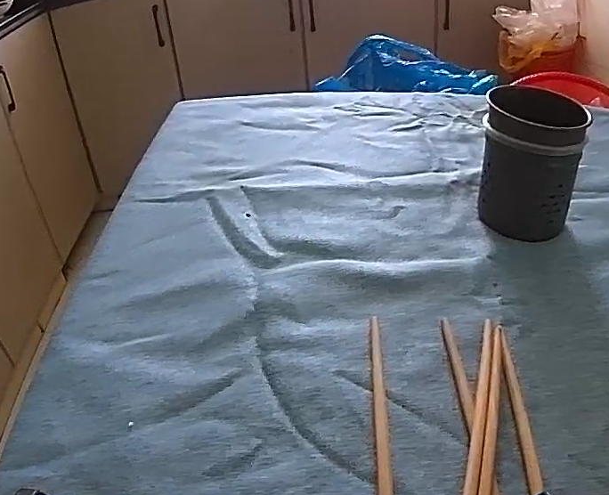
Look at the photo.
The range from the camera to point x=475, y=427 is 26.2 cm.
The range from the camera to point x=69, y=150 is 157.7 cm.
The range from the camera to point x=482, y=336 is 31.9 cm.
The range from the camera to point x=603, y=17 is 106.4 cm.
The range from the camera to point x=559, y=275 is 37.1 cm.
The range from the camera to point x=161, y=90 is 156.7 cm.
